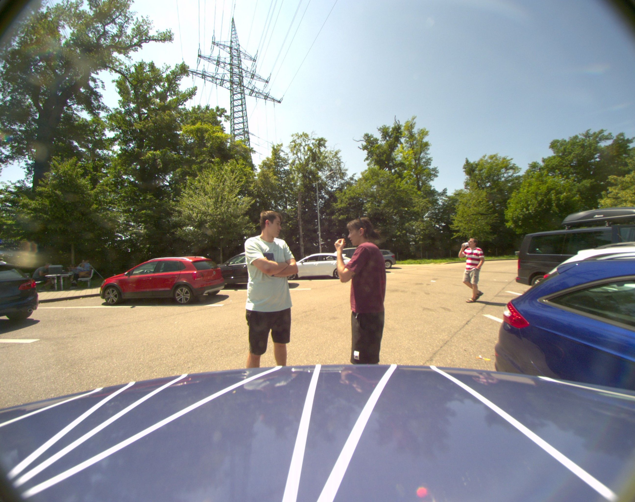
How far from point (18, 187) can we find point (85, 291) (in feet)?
55.9

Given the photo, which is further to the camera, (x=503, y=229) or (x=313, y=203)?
(x=503, y=229)

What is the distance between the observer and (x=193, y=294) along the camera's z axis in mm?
6730

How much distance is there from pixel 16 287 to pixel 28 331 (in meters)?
1.07

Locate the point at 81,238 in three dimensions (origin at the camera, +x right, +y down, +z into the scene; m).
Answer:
(-12.92, -0.80, 12.16)

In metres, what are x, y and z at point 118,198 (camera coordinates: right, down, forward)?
(-18.05, -4.92, 20.06)

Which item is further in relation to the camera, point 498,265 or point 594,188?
point 594,188

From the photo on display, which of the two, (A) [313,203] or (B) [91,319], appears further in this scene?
(A) [313,203]

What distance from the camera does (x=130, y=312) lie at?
6786mm

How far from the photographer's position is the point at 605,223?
5417mm

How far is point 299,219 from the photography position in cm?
2555

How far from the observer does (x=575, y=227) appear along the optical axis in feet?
19.8

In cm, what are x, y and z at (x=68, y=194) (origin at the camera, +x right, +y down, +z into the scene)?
(-1326, -309, 1180)

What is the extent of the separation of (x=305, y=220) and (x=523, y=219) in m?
24.8

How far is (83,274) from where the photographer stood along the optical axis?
11.0 m

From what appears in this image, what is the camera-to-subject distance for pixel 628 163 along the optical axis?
45.7ft

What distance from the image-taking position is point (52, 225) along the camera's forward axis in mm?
11339

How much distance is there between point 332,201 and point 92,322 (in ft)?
84.9

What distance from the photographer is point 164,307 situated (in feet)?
23.7

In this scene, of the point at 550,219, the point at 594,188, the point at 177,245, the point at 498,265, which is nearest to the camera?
the point at 498,265

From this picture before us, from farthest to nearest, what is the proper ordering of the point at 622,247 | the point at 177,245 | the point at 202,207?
the point at 177,245
the point at 202,207
the point at 622,247

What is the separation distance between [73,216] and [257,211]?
14.6 m

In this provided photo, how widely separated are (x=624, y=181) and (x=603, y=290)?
71.7 ft
